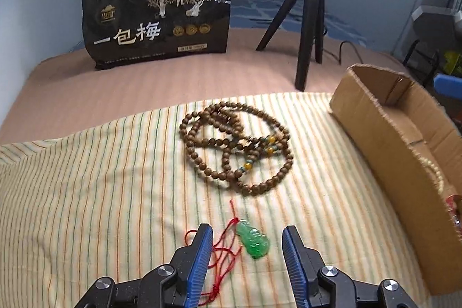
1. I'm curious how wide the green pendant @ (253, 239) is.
1.7 centimeters
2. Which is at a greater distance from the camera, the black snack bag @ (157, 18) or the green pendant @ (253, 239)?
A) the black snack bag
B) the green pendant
A
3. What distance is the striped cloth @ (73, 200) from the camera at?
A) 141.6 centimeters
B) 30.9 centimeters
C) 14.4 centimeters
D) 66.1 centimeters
C
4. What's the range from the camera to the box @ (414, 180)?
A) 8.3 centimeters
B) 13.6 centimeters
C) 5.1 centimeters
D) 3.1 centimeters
B
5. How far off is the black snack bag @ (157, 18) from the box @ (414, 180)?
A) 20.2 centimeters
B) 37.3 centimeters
B
